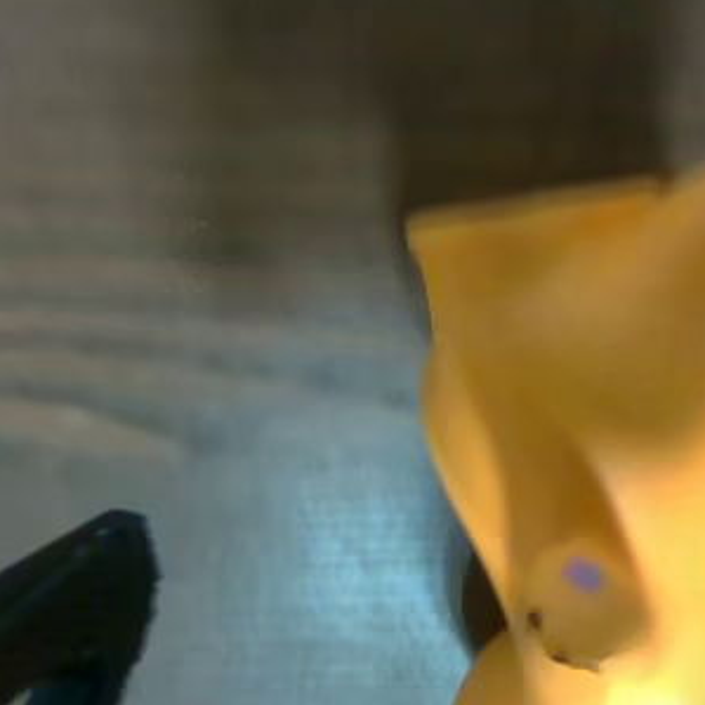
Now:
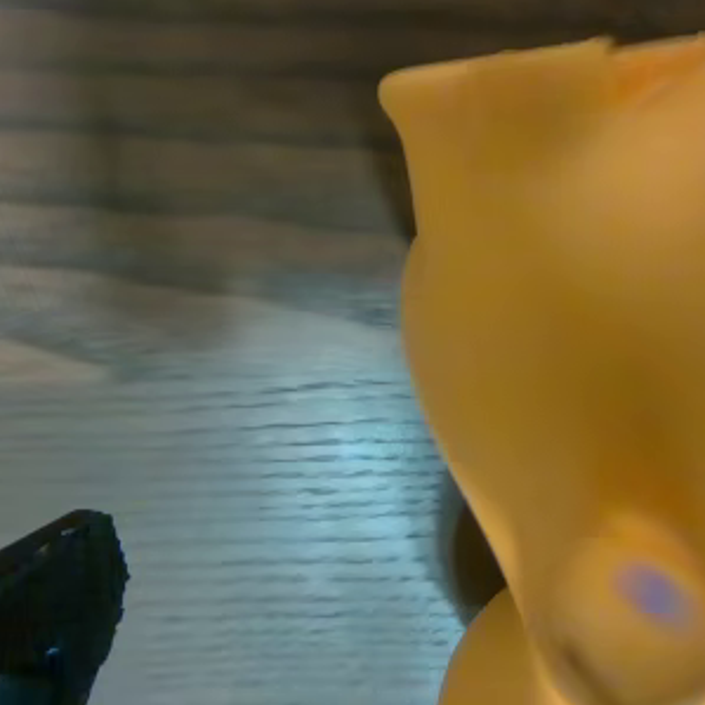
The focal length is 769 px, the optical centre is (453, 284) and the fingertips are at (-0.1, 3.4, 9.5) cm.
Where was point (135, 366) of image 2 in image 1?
[210, 444]
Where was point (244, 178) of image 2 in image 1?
[303, 295]
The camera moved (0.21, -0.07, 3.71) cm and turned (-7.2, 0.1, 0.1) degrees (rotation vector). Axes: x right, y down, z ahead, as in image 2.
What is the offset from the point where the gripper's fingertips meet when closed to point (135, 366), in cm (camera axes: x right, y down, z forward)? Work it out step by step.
In image 1: (210, 444)
Lens distortion: small
With the camera's turn undone = (210, 444) rotated by (7.2, -0.1, -0.1) degrees = (213, 346)
Disparity in x = 213 - 135 = 78 px
Pixels from centre = 213 - 453 = -240 px
Depth = (focal length * move right - pixels from centre * move ahead) / disparity = (769 * 0.21 - (-240) * 3.71) / 78 = (161.49 - (-890.4)) / 78 = 1051.89 / 78 = 13.5 cm
Right of the camera = (x - centre x) * depth / focal length = (135 - 453) * 13.5 / 769 = -5.6 cm
Down from the camera = (y - centre y) * depth / focal length = (366 - 284) * 13.5 / 769 = 1.4 cm
From the fingertips = (right, down, depth) - fingertips = (-5.6, 1.4, 13.5) - (-0.1, 3.4, 9.5) = (-5.5, -2.0, 4.0) cm
Between the fingers? no
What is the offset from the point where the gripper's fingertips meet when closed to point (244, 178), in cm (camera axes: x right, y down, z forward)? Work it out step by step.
In image 1: (303, 295)
Lens distortion: small
With the camera's turn undone = (303, 295) rotated by (7.2, -0.1, -0.1) degrees = (301, 198)
Disparity in x = 301 - 244 = 57 px
Pixels from centre = 301 - 453 = -152 px
Depth = (focal length * move right - pixels from centre * move ahead) / disparity = (769 * 0.21 - (-152) * 3.71) / 57 = (161.49 - (-563.92)) / 57 = 725.41 / 57 = 12.7 cm
Right of the camera = (x - centre x) * depth / focal length = (244 - 453) * 12.7 / 769 = -3.5 cm
Down from the camera = (y - centre y) * depth / focal length = (178 - 284) * 12.7 / 769 = -1.8 cm
From the fingertips = (right, down, depth) - fingertips = (-3.5, -1.8, 12.7) - (-0.1, 3.4, 9.5) = (-3.4, -5.2, 3.2) cm
Between the fingers? no
